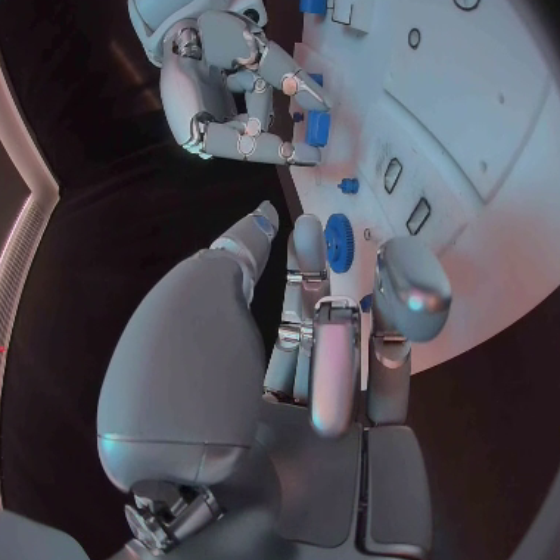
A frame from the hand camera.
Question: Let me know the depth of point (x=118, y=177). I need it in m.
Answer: 0.902 meters

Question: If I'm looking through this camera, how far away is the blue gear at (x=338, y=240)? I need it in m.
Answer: 0.241 meters

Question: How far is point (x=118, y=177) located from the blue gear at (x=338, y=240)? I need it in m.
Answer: 1.312 meters

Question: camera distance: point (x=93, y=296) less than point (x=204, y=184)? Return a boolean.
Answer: True

